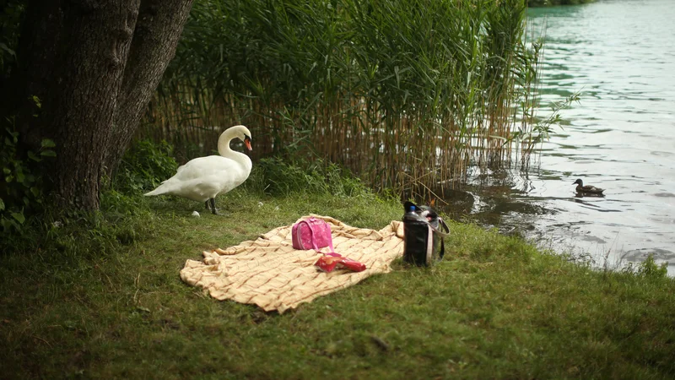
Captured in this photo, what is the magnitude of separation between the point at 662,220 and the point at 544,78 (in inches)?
382

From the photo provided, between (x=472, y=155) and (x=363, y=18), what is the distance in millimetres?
2494

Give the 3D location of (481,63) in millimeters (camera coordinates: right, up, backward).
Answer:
(1800, 1578, -8000)

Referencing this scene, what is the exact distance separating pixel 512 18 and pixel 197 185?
4.84 m

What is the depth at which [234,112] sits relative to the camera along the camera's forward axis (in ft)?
27.6

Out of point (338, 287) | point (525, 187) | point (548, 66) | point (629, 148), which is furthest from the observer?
point (548, 66)

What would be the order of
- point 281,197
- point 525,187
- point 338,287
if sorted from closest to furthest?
point 338,287 < point 281,197 < point 525,187

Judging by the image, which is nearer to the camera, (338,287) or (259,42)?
(338,287)

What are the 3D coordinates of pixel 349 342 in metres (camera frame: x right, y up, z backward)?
(0.07, -0.87, -3.65)

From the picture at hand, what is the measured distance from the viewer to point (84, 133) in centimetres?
523

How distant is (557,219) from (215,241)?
13.4 feet

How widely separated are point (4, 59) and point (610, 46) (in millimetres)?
19578

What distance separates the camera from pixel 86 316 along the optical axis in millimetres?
4059

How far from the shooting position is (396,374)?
132 inches

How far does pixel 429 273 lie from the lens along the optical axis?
4.72 meters

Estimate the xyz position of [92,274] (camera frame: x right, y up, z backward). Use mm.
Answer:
(-1797, -616, -4688)

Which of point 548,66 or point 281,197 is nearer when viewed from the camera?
point 281,197

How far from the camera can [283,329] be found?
385cm

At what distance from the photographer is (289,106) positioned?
25.2ft

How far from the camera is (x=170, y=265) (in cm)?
494

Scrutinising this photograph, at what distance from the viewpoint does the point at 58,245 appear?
4965mm

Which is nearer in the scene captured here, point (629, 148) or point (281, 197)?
point (281, 197)

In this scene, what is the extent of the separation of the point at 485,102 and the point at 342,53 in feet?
7.55
